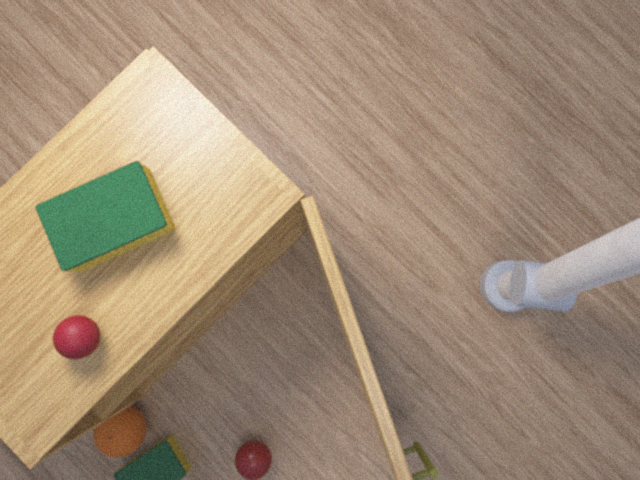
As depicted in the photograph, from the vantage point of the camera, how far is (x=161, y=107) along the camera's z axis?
0.567 m

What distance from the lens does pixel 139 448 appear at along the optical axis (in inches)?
33.50

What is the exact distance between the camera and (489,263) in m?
0.875

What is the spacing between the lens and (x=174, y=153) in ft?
1.847

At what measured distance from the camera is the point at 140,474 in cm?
81.0

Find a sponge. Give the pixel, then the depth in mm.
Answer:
[157, 463], 811 mm

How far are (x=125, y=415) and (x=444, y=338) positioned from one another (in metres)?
0.502

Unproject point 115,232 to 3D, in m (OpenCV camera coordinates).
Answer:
(-0.196, -0.007, 0.518)

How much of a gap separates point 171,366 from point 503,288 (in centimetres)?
52.6

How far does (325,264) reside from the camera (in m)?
0.553

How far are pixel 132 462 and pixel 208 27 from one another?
705 mm

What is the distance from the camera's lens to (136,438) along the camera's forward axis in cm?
79.9

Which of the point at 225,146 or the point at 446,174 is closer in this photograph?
the point at 225,146

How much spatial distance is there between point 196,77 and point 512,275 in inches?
23.28

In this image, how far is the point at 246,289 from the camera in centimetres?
85.9

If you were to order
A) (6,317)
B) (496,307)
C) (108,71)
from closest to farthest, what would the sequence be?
(6,317), (496,307), (108,71)

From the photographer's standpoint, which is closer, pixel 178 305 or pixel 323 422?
pixel 178 305

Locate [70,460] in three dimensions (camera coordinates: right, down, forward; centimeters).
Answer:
(-39.2, 34.7, 84.9)
